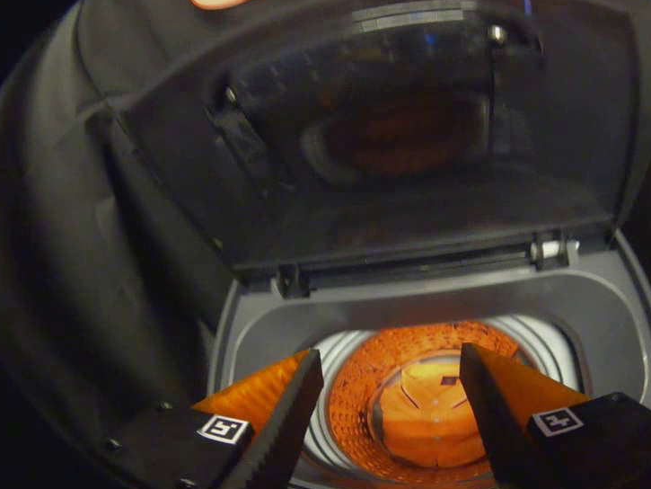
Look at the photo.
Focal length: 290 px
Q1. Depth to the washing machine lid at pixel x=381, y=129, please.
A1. I'd say 160 mm.

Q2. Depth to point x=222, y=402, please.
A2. I'd say 94 mm.

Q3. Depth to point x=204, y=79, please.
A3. I'd say 146 mm.

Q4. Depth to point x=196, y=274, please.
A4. I'd say 764 mm.

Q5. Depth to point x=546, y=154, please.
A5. I'd say 140 mm.

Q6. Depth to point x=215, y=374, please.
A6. I'd say 242 mm.

